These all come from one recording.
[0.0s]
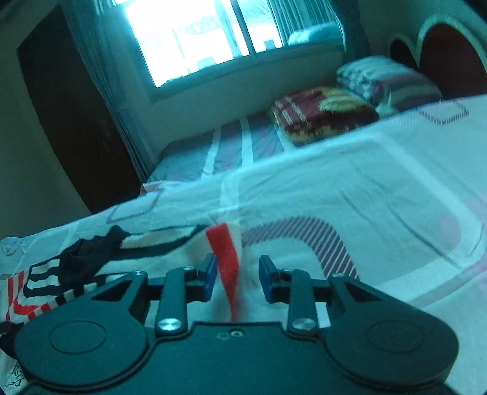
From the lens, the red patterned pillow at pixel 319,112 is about 1010 mm away.
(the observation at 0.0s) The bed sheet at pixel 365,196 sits 206 mm from the camera.
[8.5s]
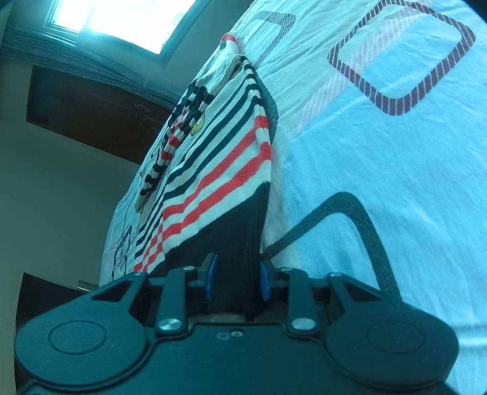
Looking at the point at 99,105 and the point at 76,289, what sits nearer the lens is the point at 76,289.
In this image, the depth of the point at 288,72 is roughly 192 mm.
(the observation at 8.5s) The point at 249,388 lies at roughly 41 mm from the camera.
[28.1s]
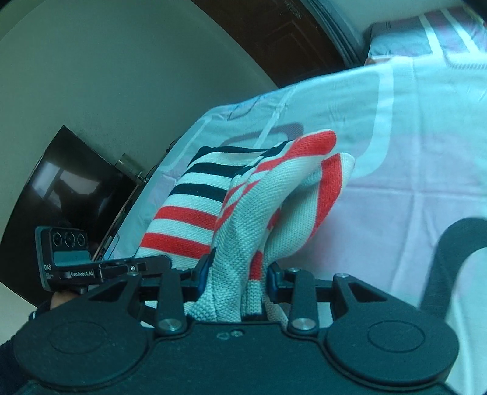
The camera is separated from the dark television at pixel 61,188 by 1099 mm.
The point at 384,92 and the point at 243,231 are 321 mm apart.
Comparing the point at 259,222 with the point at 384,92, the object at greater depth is the point at 384,92.
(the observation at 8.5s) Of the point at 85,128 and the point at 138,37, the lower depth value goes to the point at 138,37.
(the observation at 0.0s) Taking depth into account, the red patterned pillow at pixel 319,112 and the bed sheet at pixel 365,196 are 964 mm apart.
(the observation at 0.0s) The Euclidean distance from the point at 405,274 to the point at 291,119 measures 1048 mm.
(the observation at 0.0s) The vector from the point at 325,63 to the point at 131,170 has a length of 1847 mm.
